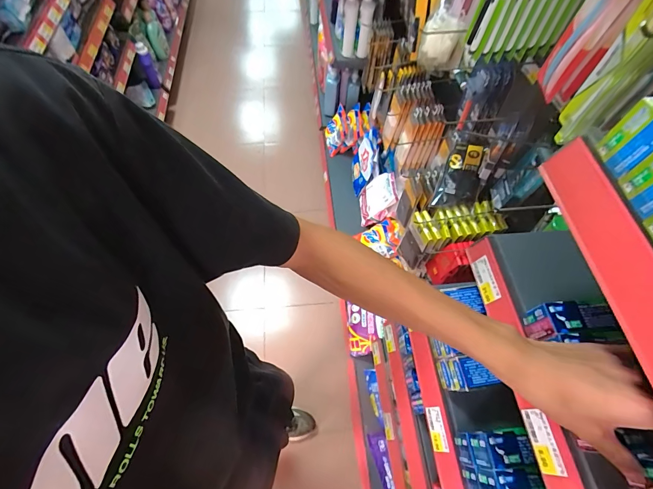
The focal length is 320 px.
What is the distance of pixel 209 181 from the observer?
0.869 ft

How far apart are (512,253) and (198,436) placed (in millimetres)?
431

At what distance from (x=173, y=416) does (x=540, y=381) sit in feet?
0.994

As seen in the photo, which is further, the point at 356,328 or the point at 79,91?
the point at 356,328

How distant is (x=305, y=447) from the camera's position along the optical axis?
120.1cm

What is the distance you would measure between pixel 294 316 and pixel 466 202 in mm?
871

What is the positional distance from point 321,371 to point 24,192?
4.125 ft

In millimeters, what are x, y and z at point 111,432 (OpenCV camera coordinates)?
(-128, 112, 191)

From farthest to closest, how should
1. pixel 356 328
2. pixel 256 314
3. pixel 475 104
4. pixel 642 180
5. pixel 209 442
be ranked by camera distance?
1. pixel 256 314
2. pixel 356 328
3. pixel 475 104
4. pixel 209 442
5. pixel 642 180

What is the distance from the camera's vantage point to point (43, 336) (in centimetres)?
15.8

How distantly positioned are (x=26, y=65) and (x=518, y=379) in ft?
1.361

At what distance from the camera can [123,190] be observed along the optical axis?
0.668 feet

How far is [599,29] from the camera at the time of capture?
1.412 ft

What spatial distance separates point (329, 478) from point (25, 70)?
51.67 inches

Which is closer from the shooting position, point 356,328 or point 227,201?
point 227,201

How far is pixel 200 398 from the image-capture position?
0.276 metres

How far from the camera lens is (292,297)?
1.441m

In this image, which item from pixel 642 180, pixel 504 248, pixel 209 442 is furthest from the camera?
pixel 504 248

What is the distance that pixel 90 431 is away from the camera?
0.588ft

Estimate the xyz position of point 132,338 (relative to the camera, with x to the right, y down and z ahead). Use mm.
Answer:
(-124, 60, 205)

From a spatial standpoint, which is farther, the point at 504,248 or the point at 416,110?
the point at 416,110

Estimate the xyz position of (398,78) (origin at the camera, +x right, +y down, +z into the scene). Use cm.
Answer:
(26.3, -60.7, 117.2)

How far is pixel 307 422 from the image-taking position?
1168 millimetres
